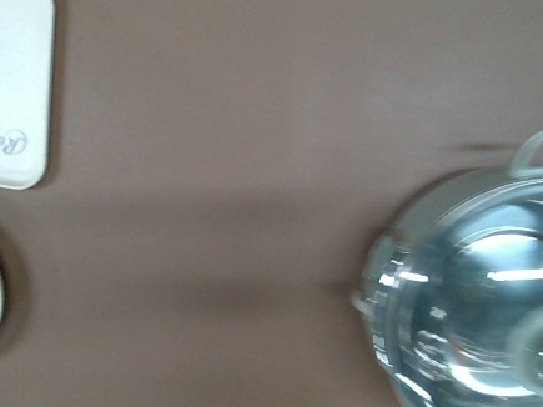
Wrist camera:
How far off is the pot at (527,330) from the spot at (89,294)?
44.2 cm

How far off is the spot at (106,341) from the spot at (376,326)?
31.8 cm

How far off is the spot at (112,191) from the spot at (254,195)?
15.3 cm

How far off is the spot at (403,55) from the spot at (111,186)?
32.4 cm

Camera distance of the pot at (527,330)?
31.8 cm

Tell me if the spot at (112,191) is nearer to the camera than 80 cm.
yes

